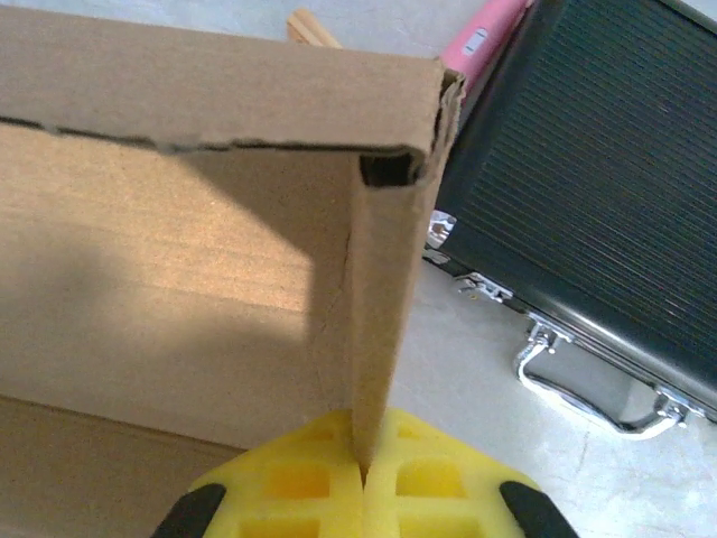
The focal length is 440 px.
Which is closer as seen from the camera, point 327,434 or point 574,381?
point 327,434

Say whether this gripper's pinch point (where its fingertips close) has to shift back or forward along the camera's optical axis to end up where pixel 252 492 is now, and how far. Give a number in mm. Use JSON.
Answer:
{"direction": "back", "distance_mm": 30}

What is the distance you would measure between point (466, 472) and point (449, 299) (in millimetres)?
229

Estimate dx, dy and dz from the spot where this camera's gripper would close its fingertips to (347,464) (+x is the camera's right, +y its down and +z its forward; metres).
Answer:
(-0.002, -0.004, -0.024)

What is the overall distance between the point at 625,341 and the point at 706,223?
8.2cm

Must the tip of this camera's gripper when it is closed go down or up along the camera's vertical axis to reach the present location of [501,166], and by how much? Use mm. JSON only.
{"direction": "up", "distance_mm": 91}

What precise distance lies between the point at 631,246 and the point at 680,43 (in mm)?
126

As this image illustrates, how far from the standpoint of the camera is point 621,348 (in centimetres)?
23.9

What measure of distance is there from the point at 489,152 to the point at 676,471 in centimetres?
25.2

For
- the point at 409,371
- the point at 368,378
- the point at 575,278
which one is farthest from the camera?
the point at 409,371

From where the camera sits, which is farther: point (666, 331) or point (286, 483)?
point (666, 331)

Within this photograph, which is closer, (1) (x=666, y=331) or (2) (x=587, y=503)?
(1) (x=666, y=331)

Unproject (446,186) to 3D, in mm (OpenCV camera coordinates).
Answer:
(50, -45, 235)

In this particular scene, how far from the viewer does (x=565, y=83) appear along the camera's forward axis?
0.243 m

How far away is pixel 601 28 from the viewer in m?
0.250

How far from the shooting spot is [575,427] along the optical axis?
0.290 meters

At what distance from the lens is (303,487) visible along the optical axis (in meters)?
0.072

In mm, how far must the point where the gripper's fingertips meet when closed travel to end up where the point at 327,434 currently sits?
16

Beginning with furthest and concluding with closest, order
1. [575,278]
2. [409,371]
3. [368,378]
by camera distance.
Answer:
[409,371] > [575,278] > [368,378]

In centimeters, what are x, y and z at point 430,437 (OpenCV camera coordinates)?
(1.4, 3.0, 7.8)

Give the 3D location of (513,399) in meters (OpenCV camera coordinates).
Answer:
(0.105, 0.085, 0.288)

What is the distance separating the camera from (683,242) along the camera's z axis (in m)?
0.240

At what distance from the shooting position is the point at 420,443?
7.5 centimetres

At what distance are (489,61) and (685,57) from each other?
109mm

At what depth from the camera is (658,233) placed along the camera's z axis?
23.9 cm

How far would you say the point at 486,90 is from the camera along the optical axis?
0.838 ft

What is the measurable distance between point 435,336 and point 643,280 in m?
0.122
